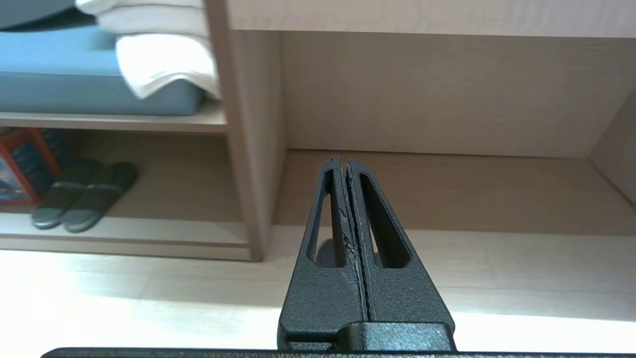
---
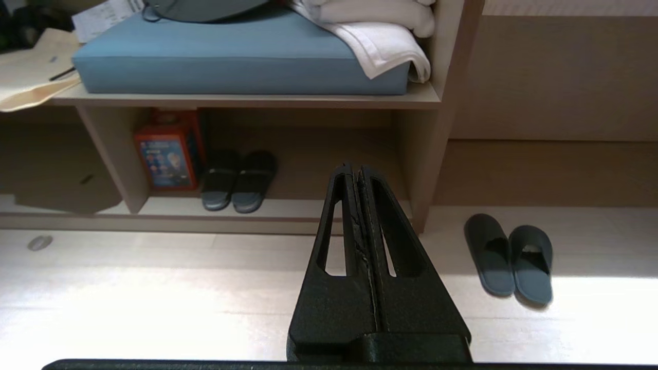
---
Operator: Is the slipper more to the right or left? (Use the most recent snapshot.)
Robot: Right
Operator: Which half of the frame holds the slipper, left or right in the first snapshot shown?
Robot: Left
